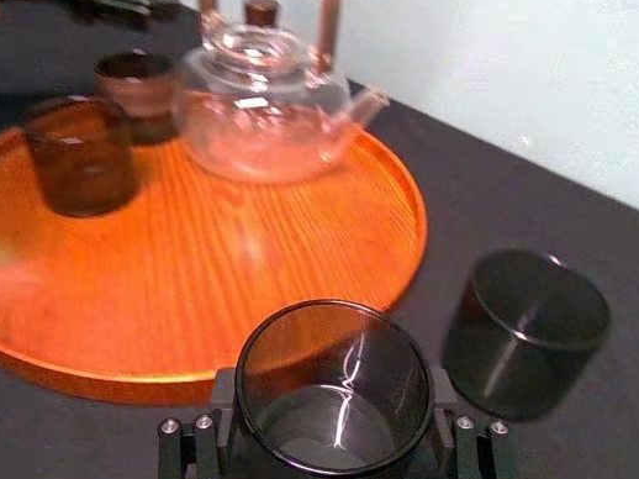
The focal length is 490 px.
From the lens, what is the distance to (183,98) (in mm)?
365

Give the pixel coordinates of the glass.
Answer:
(333,389)

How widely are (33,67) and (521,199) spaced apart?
0.529 meters

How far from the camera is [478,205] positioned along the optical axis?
39.3cm

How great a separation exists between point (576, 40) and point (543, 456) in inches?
13.52

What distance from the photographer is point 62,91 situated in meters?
0.490

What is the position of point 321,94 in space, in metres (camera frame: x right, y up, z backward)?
(0.001, 0.106, -0.354)

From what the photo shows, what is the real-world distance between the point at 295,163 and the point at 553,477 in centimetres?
25.3

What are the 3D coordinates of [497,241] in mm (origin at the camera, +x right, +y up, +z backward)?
(131, -1, -357)

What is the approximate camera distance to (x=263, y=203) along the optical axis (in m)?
0.362

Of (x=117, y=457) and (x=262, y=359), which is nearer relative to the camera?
(x=262, y=359)

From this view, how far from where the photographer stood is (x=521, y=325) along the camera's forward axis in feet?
0.912

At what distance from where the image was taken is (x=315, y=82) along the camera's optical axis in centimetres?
34.9

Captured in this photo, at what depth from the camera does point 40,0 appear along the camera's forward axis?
0.350m

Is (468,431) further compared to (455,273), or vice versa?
(455,273)

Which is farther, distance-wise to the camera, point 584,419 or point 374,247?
point 374,247

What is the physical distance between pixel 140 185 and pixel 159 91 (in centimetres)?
8.0

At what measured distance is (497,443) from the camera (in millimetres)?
148
